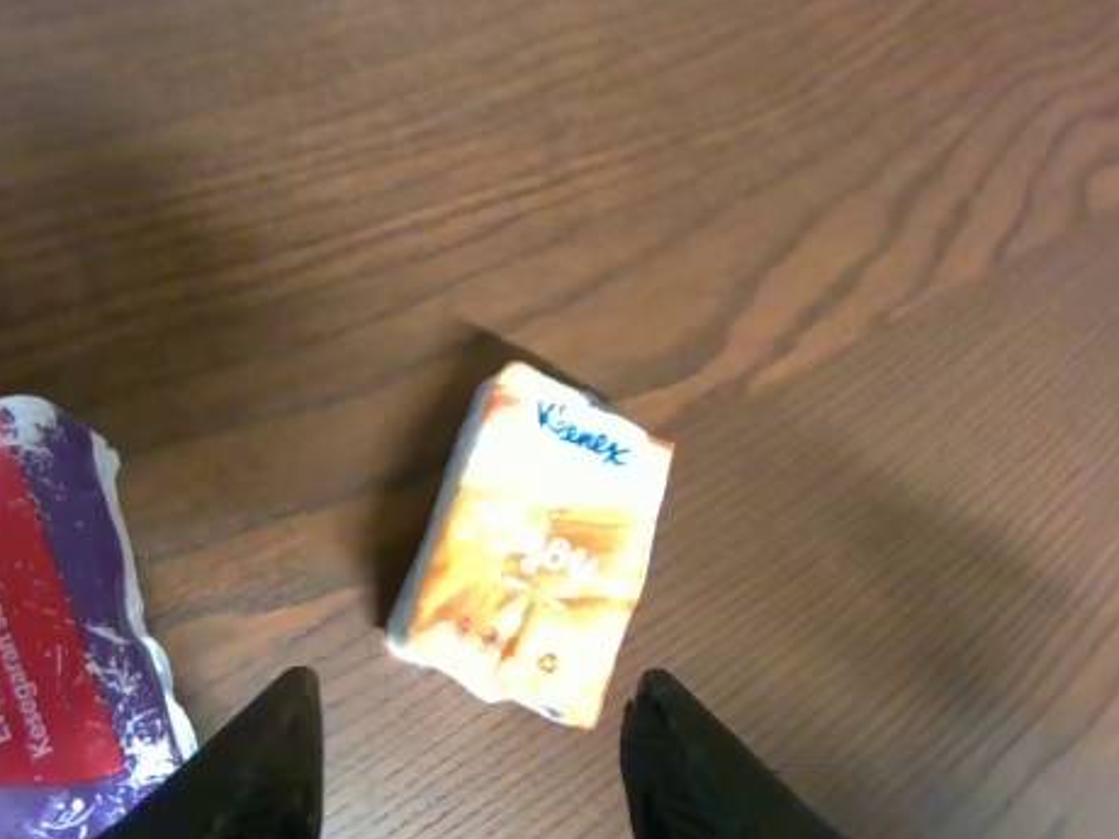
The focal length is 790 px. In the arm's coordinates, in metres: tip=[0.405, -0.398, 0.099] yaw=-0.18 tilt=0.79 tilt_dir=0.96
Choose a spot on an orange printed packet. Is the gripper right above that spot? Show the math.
Orange printed packet: pixel (519, 599)
Spot straight below the gripper: (299, 673)
Error right in the image ≈ 0.039 m
Error up in the image ≈ 0.016 m
Image right, in the arm's axes = (cos(yaw), sin(yaw)) = (cos(-0.18), sin(-0.18)) = (0.984, -0.179)
Image up, in the arm's axes = (-sin(yaw), cos(yaw)) = (0.179, 0.984)
Move = error right × image right + error up × image up = 0.039 × (0.984, -0.179) + 0.016 × (0.179, 0.984) = (0.041, 0.009) m
New position = tip + move = (0.405, -0.398) + (0.041, 0.009) = (0.446, -0.389) m
Length of the move = √(0.041² + 0.009²) = 0.042 m
Lined up (within 0.02 m)? 0.042 ≥ 0.02, so no
